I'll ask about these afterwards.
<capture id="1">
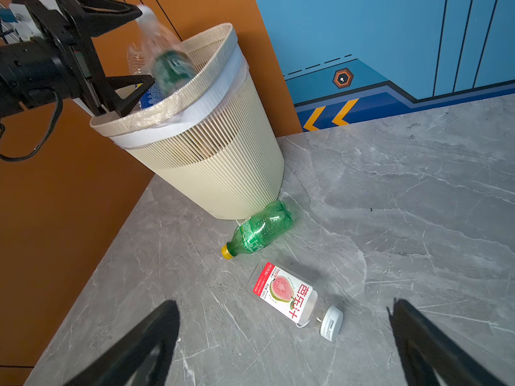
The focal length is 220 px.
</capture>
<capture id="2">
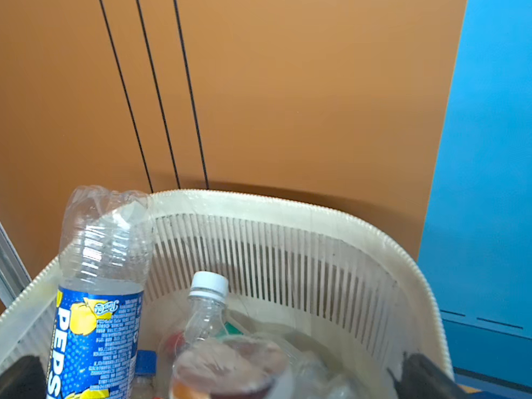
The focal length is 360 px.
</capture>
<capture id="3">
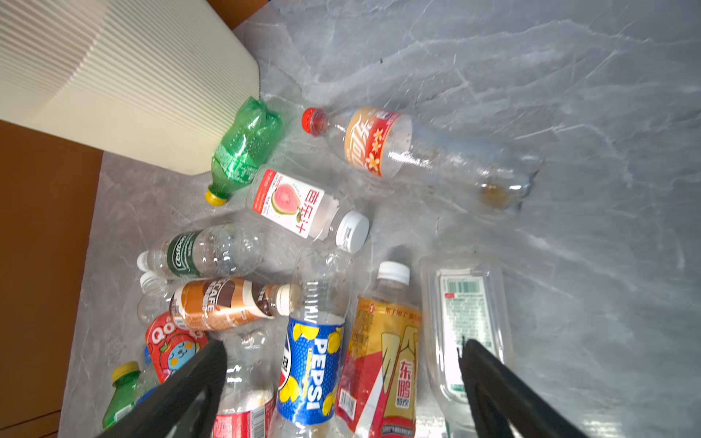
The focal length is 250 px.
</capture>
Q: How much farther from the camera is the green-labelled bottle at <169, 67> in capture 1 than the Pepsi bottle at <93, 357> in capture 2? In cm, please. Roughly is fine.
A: 10
